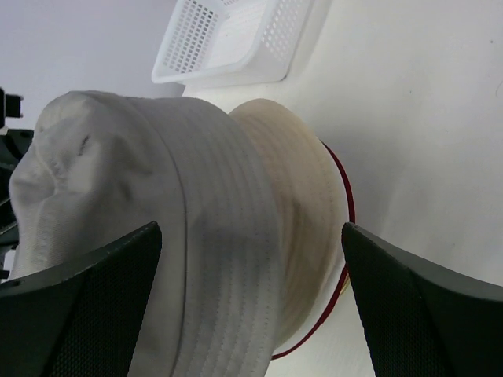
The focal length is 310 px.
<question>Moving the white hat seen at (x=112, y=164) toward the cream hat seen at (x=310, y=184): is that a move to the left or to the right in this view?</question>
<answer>right</answer>
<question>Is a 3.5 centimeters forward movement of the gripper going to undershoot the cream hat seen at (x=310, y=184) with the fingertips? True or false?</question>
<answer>true</answer>
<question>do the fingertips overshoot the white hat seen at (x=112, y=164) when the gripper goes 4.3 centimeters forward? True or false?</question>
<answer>true</answer>
